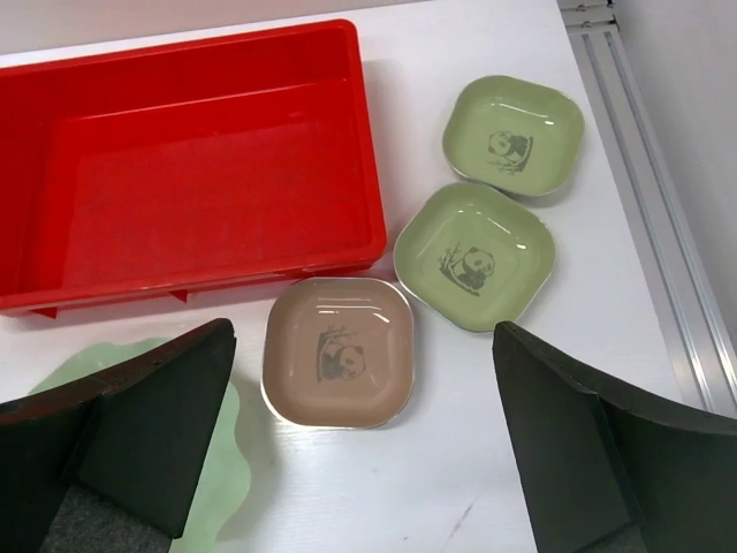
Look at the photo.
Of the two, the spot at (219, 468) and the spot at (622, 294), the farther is the spot at (622, 294).
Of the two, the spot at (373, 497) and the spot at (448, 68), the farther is the spot at (448, 68).
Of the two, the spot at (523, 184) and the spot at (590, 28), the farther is the spot at (590, 28).
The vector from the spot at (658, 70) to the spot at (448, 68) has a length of 26.0 centimetres.
